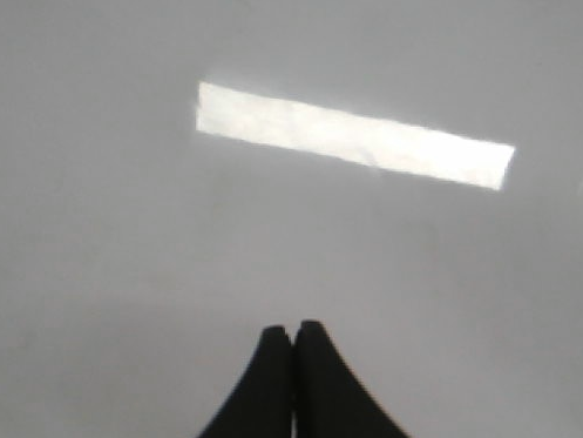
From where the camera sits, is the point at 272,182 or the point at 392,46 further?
the point at 392,46

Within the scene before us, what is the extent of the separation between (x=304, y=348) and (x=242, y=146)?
0.129 meters

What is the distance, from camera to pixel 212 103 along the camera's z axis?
224 millimetres

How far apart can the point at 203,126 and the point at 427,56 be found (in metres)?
0.097

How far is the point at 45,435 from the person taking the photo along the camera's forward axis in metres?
0.183

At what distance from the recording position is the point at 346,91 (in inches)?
9.07

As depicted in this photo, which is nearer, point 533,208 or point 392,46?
point 533,208

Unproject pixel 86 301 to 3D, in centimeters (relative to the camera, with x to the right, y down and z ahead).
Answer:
(-7.0, 2.8, 19.6)

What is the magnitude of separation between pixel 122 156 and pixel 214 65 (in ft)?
0.172

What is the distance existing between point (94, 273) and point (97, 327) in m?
0.019

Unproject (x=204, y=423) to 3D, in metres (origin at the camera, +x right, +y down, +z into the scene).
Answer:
(-0.028, 0.065, 0.185)

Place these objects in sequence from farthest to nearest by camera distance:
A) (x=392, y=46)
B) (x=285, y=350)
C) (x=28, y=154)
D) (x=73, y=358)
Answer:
(x=392, y=46), (x=28, y=154), (x=73, y=358), (x=285, y=350)

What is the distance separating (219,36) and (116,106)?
51mm

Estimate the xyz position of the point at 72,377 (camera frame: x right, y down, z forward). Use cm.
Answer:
(-7.1, 5.1, 18.8)

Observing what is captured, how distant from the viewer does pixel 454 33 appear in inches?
9.60

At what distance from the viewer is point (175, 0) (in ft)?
0.784

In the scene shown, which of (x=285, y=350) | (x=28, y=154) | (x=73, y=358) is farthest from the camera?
(x=28, y=154)

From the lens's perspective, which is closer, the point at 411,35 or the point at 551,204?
the point at 551,204

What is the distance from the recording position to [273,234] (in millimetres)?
208

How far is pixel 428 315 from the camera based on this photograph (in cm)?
20.1

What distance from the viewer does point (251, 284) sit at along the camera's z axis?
201 millimetres

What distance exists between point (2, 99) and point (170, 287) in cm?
9.9

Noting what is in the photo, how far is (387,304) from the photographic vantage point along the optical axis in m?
0.202
